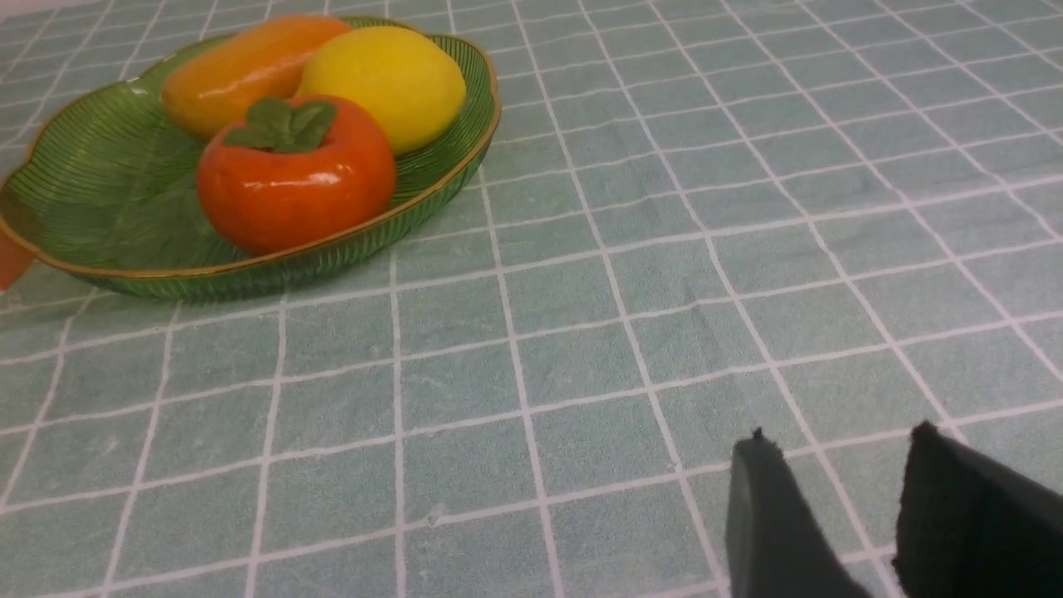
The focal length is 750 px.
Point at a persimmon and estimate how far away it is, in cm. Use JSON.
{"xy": [296, 175], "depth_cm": 31.4}
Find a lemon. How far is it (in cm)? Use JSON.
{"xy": [381, 75], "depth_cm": 37.3}
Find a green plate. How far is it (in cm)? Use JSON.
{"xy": [99, 199], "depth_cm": 40.4}
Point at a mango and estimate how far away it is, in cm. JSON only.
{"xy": [240, 63], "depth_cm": 41.4}
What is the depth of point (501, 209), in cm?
37.5
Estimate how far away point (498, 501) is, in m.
0.254
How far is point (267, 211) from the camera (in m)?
0.313
